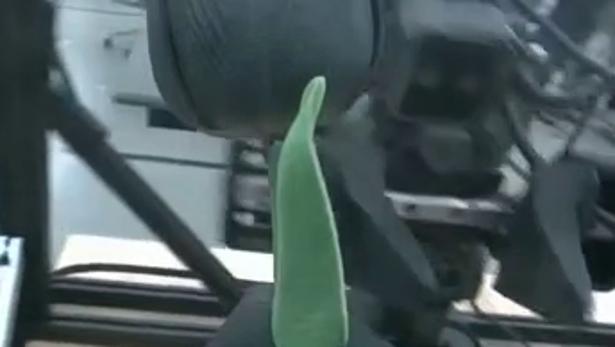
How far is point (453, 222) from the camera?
0.267m

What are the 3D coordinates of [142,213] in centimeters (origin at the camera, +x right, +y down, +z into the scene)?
(-13.1, 3.2, 44.6)

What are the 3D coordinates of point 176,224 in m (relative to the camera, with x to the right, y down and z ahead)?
(-0.107, 0.041, 0.462)

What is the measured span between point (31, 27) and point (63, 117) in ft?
0.215

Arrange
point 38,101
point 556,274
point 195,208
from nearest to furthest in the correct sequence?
point 556,274 < point 38,101 < point 195,208

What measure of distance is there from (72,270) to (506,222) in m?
0.442

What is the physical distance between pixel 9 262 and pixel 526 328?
509 millimetres

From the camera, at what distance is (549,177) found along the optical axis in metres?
0.245

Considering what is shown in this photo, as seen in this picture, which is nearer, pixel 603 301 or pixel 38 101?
pixel 38 101

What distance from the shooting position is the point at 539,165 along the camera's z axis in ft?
0.818

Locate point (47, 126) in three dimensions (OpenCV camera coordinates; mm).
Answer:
(-189, -35, 403)

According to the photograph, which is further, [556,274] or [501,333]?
[501,333]

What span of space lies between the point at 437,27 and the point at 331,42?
0.137 metres

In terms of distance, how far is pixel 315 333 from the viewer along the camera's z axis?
0.264 feet

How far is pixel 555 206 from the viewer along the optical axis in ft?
0.766

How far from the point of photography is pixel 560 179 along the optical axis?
0.245 meters

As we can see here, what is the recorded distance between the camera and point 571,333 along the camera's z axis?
25.03 inches

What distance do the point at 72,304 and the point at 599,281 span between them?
433mm

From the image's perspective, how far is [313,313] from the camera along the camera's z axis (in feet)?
0.266

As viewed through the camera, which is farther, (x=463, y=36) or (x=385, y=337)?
(x=385, y=337)

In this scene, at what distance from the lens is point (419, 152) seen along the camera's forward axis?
265 millimetres

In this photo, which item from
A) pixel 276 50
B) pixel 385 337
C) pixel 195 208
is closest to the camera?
pixel 276 50

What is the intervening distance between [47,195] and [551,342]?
51.5 centimetres
